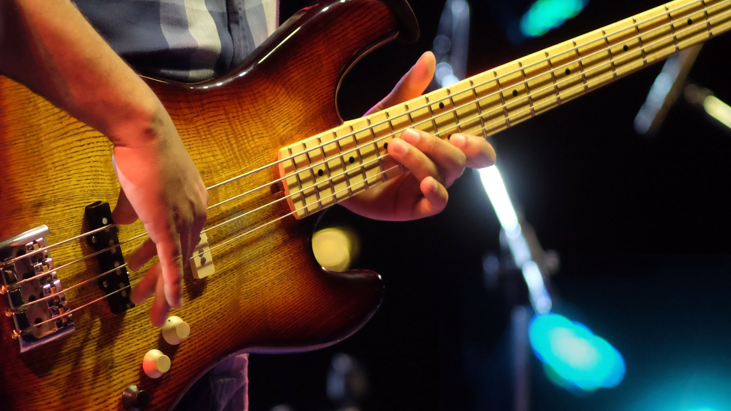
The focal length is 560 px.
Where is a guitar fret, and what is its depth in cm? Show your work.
Position in the image: (313, 181)
Opposite edges: (305, 140), (317, 211)
Apparent span = √((317 - 305)² + (211 - 140)²) = 72 px
True span ≈ 6.4 cm
Depth = focal length · true span / apparent span = 560 · 6.4 / 72 = 49.8 cm
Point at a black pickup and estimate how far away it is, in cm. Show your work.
Position in the image: (108, 257)
Opposite edges: (95, 203), (123, 311)
Apparent span = √((123 - 95)² + (311 - 203)²) = 112 px
True span ≈ 8.2 cm
Depth = focal length · true span / apparent span = 560 · 8.2 / 112 = 41.0 cm
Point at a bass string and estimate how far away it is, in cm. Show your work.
Position in the image: (394, 133)
Opposite edges: (20, 281), (722, 15)
Apparent span = √((722 - 20)² + (281 - 15)²) = 751 px
True span ≈ 75.4 cm
Depth = focal length · true span / apparent span = 560 · 75.4 / 751 = 56.2 cm
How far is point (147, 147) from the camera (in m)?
0.334
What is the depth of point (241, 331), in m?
0.467
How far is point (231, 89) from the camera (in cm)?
48.0
